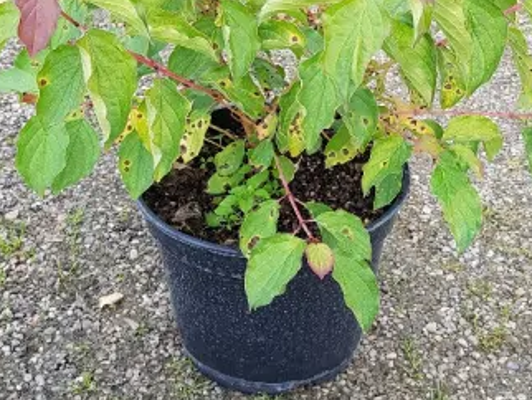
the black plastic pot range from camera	117.3 cm
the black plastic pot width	32.1 cm
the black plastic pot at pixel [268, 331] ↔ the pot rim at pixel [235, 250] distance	16.5 cm
